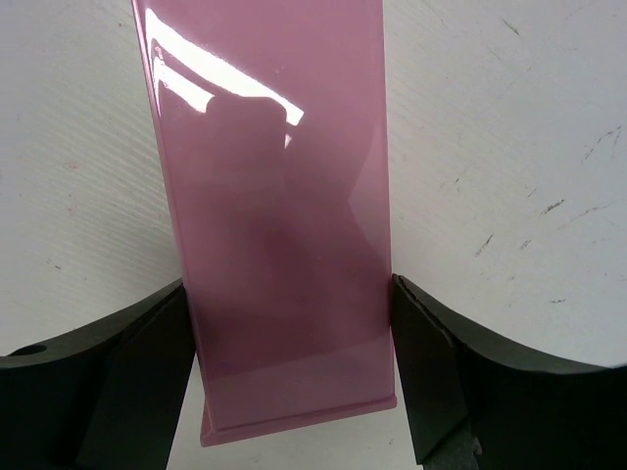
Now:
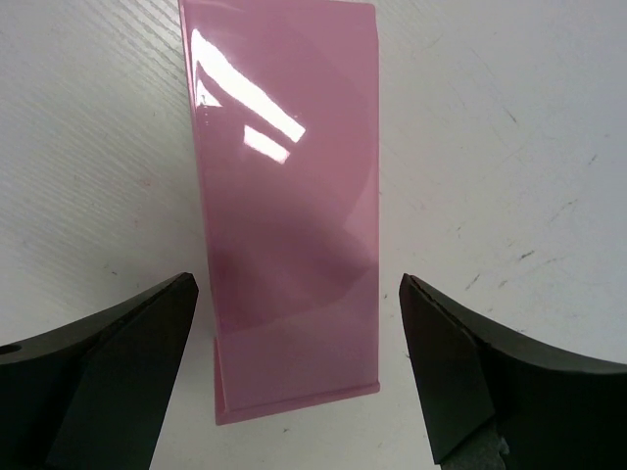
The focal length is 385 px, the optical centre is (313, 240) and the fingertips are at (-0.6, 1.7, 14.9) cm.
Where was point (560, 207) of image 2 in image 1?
[596, 139]
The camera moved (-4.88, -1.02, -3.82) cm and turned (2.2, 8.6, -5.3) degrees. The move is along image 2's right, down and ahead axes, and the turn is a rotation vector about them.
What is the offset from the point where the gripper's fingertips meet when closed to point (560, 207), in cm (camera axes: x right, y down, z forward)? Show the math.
Same point in image 1: (596, 139)
Lens distortion: small
Corrected for the turn = (596, 139) rotated by (-2.2, -8.6, 5.3) degrees = (520, 184)
Disparity in x = 520 - 560 = -40 px
Pixels from centre = 520 - 313 = 207 px
Depth = (focal length * move right - pixels from centre * move ahead) / disparity = (385 * (-4.88) - 207 * (-3.82)) / (-40) = (-1878.8 - (-790.74)) / (-40) = -1088.06 / (-40) = 27.2 cm
Right of the camera ~ 17.7 cm
Down from the camera ~ -2.4 cm
From the fingertips = (right, down, depth) - fingertips = (17.7, -2.4, 27.2) - (-0.6, 1.7, 14.9) = (18.3, -4.1, 12.3) cm
If I closed now, would that point be between the fingertips? no
